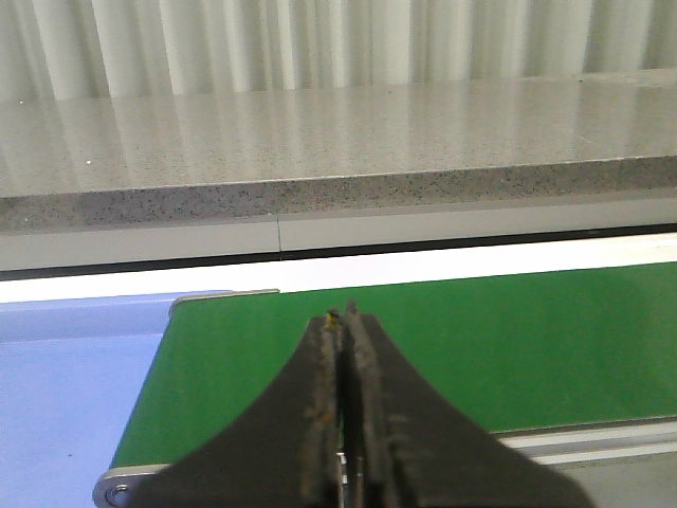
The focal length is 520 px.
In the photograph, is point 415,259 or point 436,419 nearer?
point 436,419

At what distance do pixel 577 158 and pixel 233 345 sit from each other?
0.42 meters

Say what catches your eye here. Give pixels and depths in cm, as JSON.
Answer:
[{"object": "blue tray", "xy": [63, 392], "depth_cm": 38.8}]

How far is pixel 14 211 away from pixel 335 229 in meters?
0.32

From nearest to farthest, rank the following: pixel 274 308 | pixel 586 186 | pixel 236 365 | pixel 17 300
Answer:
pixel 236 365, pixel 274 308, pixel 17 300, pixel 586 186

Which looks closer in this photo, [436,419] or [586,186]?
[436,419]

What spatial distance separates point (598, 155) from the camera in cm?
56.1

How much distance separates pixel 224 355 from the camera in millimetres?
317

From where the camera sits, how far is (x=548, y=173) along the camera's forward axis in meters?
0.55

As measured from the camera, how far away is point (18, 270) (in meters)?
0.55

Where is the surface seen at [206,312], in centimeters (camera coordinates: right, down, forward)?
(-9.0, 5.5, 35.7)

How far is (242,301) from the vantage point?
1.211 ft

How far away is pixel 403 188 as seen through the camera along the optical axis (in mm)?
544

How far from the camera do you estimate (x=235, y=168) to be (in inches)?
22.42

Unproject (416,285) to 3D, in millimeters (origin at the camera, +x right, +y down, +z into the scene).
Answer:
(57, 39, 387)

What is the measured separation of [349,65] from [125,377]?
0.78m

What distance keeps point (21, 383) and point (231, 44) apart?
74.7cm

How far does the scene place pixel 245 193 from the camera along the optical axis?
53.1 cm
